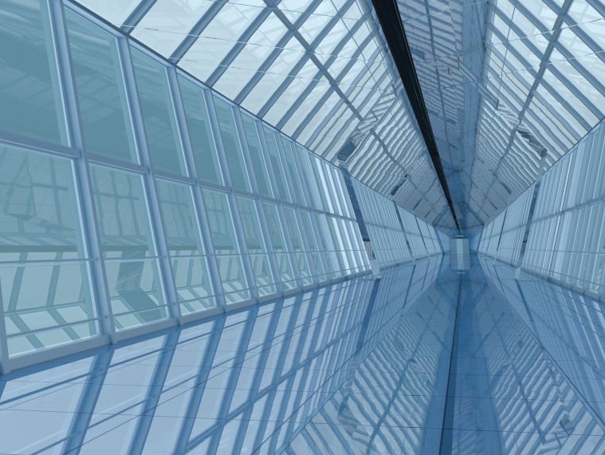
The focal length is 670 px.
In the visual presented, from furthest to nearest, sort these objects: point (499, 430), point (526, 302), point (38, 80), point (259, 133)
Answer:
point (38, 80)
point (259, 133)
point (526, 302)
point (499, 430)

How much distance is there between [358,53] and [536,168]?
22565mm

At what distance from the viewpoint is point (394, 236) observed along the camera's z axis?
43.5 meters

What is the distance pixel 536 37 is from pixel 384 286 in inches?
467

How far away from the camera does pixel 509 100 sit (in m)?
13.3

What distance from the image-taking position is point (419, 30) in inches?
310

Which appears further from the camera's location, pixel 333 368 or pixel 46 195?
pixel 46 195

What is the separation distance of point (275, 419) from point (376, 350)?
317 cm

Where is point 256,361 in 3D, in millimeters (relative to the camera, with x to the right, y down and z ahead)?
(-445, 1250, 7365)

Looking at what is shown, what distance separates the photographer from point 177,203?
107ft

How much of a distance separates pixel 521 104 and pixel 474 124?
1547mm

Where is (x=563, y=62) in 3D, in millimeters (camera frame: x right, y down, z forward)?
(4389, -2664, 10907)

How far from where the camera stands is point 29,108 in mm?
41472

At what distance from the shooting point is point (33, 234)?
129ft

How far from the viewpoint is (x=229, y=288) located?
1188 inches

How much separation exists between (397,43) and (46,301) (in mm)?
33305

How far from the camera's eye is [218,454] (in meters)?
4.21

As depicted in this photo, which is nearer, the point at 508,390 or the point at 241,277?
the point at 508,390

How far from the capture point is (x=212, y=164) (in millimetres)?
32717

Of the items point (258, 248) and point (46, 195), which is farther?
point (46, 195)

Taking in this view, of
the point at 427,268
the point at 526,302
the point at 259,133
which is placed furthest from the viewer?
the point at 427,268

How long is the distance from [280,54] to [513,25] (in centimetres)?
363

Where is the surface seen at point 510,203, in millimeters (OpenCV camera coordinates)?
(12691, -1420, 41943)
